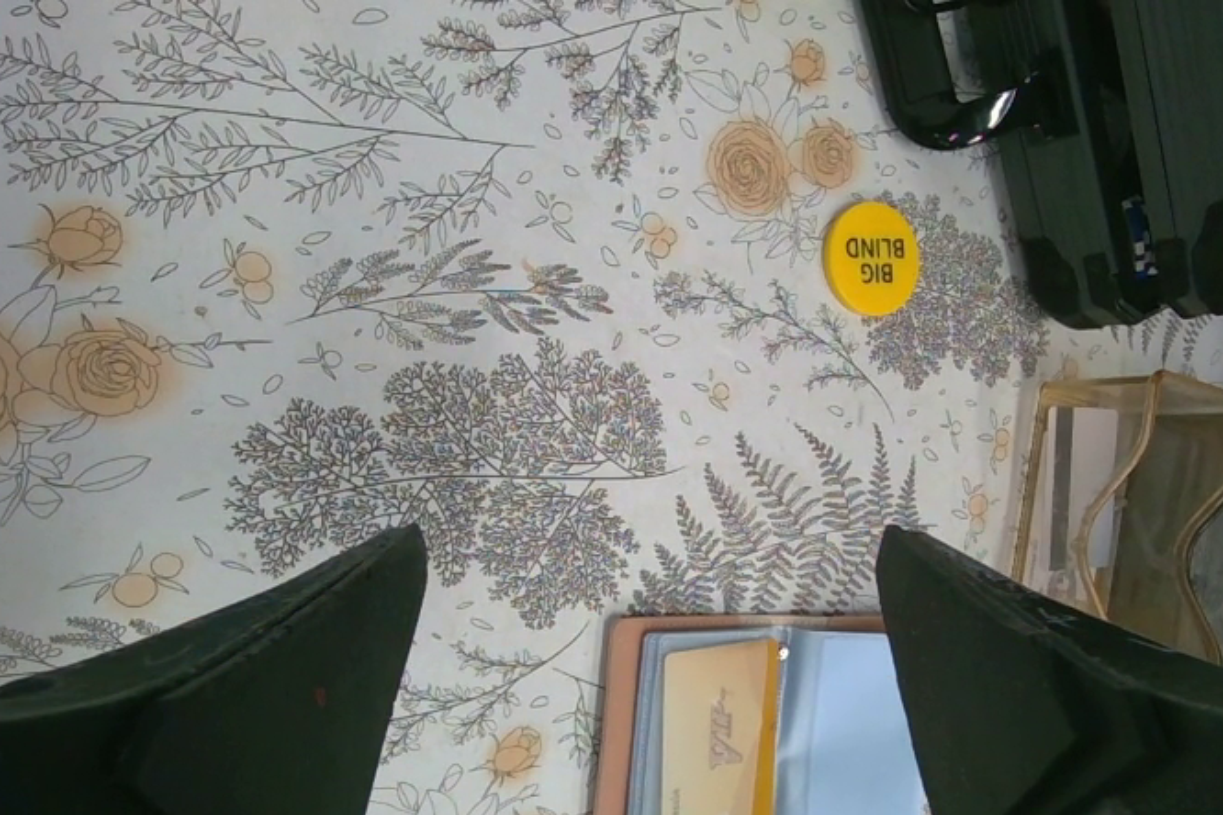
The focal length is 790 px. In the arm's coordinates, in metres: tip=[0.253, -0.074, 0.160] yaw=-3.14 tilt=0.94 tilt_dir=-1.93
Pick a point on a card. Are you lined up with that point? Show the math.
Card: at (718, 680)
Where the gripper would land if lowered straight down: (479, 492)
Gap right in the image: about 0.094 m
Gap up in the image: about -0.078 m
Image right, in the arm's axes = (cos(yaw), sin(yaw)) = (cos(-3.14), sin(-3.14)) = (-1.000, -0.002)
Image up, in the arm's axes = (-sin(yaw), cos(yaw)) = (0.002, -1.000)
Move = gap right * image right + gap up * image up = 0.094 * (-1.000, -0.002) + (-0.078) * (0.002, -1.000) = (-0.094, 0.078) m
Goal = tip + move = (0.253, -0.074) + (-0.094, 0.078) = (0.159, 0.004) m
Distance to move = sqrt((-0.094)^2 + 0.078^2) = 0.122 m
Lined up (within 0.02 m)? 0.122 >= 0.02, so no
